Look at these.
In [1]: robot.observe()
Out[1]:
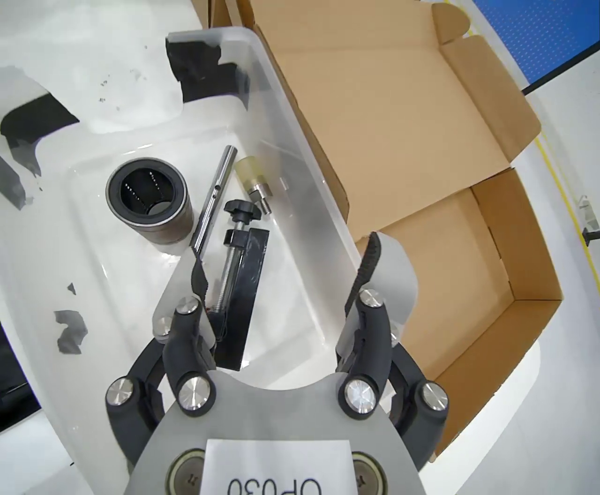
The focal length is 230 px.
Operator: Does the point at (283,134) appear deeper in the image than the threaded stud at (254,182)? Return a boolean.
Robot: false
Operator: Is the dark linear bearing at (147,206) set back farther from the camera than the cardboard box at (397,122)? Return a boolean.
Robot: false
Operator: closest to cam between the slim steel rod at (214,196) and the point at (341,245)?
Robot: the point at (341,245)
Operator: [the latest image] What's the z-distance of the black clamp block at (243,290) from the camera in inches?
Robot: 8.3 inches or so.
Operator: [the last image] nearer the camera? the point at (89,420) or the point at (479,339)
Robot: It's the point at (89,420).
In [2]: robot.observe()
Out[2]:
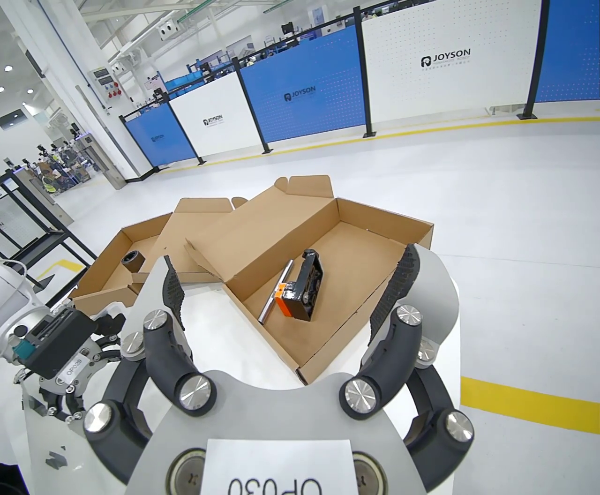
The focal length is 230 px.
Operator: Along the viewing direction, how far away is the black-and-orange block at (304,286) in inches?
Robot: I'd say 14.2 inches.
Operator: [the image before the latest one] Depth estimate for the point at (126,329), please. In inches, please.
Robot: It's roughly 7.7 inches from the lens.
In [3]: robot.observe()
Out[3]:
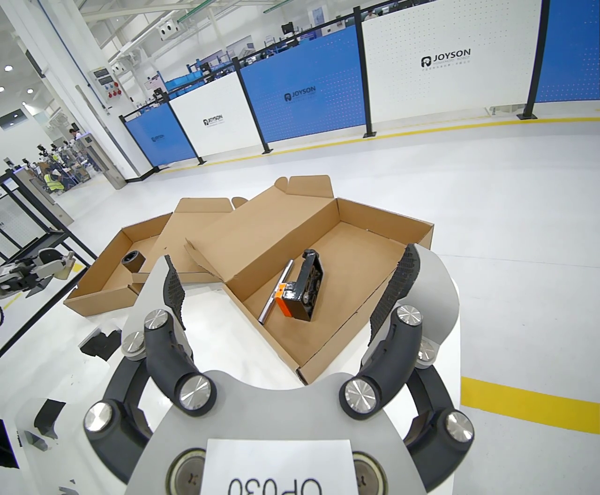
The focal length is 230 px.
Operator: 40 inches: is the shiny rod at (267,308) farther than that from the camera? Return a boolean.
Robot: false
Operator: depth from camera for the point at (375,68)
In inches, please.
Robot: It's 81.1 inches away.
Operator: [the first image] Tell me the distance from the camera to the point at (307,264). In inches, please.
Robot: Around 9.5 inches.
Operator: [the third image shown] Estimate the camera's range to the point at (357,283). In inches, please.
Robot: It's about 15.9 inches away.
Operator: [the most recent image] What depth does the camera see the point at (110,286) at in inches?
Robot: Maybe 25.4 inches.
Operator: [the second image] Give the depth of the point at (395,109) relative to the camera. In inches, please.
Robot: It's about 88.0 inches away.
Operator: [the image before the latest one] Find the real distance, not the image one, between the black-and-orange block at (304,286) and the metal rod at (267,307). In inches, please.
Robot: Close to 3.8 inches.
